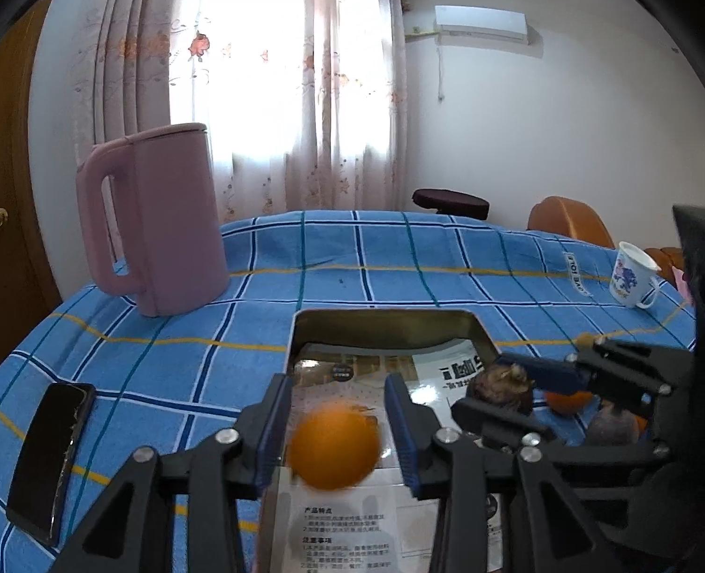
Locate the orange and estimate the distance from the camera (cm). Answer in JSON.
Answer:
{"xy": [333, 447], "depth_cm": 8.2}

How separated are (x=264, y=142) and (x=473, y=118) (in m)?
1.89

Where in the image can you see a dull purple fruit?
(611,427)

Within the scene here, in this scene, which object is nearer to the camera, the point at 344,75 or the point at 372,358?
the point at 372,358

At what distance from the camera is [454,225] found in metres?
0.42

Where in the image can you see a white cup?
(631, 274)

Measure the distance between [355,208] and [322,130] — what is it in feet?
1.94

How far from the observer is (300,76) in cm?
106.2

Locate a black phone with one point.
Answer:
(46, 462)

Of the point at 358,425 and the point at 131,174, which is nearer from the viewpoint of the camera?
the point at 358,425

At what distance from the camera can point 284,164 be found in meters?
1.23

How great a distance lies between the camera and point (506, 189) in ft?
7.00

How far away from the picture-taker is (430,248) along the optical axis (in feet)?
1.33

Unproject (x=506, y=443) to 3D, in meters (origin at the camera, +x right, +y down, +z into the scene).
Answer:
(0.065, 0.063, 0.093)

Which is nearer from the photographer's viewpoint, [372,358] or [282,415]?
[282,415]

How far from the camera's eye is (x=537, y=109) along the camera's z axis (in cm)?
168.7

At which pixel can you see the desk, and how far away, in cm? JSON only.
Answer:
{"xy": [391, 251], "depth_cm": 40.1}

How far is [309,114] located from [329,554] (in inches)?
57.05

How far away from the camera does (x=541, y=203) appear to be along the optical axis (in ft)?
5.15

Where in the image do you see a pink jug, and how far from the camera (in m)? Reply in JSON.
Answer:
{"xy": [154, 218], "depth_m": 0.242}

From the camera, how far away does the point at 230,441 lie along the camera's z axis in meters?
0.07

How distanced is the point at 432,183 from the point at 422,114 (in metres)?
0.66

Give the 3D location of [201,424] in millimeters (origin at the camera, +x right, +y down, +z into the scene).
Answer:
(-104, 95, 162)
